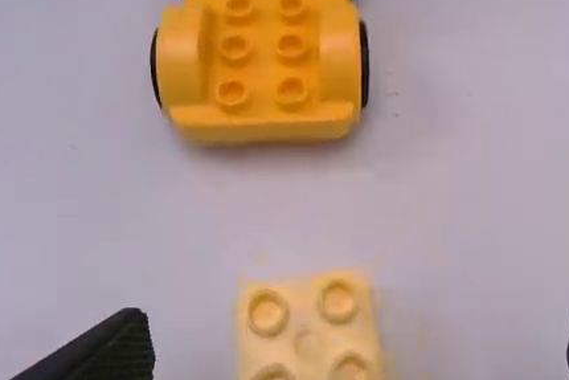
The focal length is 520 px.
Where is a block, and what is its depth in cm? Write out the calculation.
Position in the image: (312, 371)
Opposite edges: (239, 367), (383, 362)
Span in the image = sqrt((383 - 239)^2 + (367 - 362)^2) = 144 px
Actual span ≈ 3.1 cm
Distance = focal length * actual span / span in the image = 520 * 3.1 / 144 = 11.2 cm
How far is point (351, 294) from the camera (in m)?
0.120
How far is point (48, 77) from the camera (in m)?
0.171
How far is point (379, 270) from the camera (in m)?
0.144
